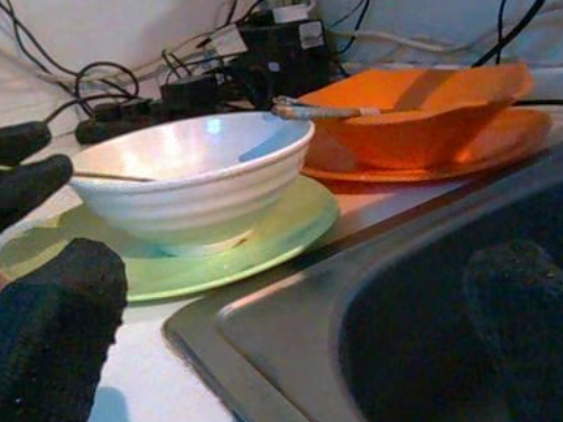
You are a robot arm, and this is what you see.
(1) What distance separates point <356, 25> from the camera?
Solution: Roughly 738 mm.
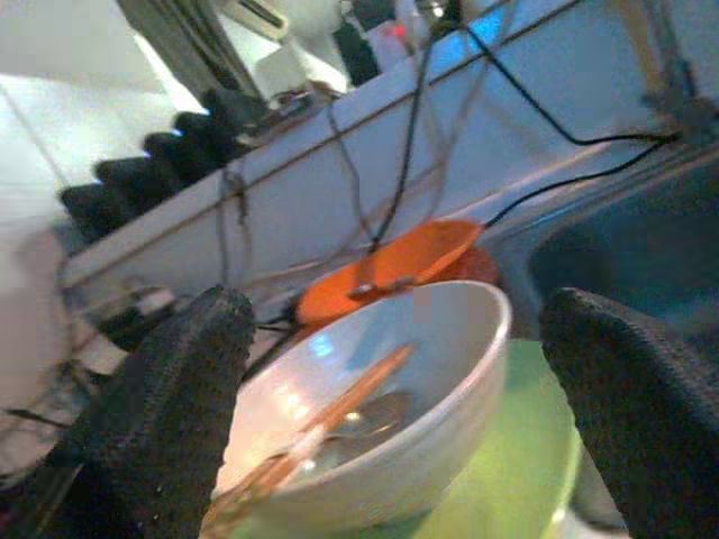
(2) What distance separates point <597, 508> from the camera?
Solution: Roughly 166 mm.
